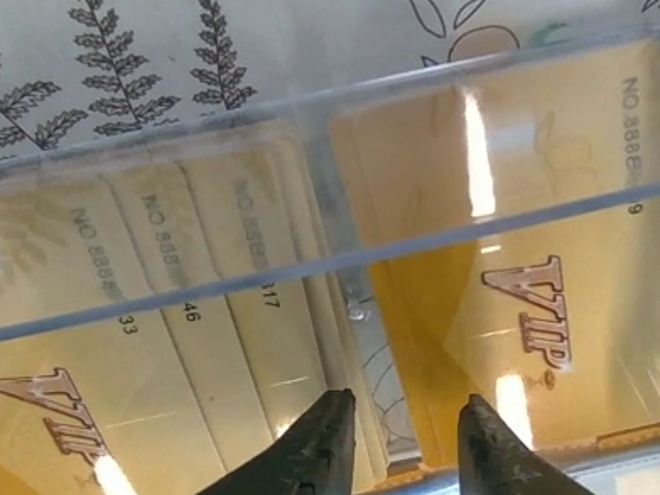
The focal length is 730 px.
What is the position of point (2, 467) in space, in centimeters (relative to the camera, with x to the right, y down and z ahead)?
(-6.8, 4.6, 15.6)

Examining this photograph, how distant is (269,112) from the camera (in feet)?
0.446

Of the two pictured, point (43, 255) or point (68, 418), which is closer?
point (43, 255)

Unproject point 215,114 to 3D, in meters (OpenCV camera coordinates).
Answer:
(-0.020, -0.024, 0.137)

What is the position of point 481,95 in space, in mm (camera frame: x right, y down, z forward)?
(28, -27, 131)

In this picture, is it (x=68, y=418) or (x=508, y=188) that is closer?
(x=508, y=188)

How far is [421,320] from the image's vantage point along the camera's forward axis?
0.473 ft

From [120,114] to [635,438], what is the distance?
131mm

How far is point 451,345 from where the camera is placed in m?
0.147

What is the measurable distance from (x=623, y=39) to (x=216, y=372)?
0.099m

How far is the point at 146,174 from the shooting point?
0.136m

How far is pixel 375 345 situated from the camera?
14.8 cm

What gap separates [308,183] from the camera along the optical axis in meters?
0.128

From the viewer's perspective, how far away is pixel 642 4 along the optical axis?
0.410 feet

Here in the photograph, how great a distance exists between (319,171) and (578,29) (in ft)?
0.171

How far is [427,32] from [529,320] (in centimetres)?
5.9

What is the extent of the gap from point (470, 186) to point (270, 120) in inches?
1.53

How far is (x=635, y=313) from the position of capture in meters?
0.147

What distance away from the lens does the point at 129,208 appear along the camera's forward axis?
0.131 m

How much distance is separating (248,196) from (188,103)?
0.071ft
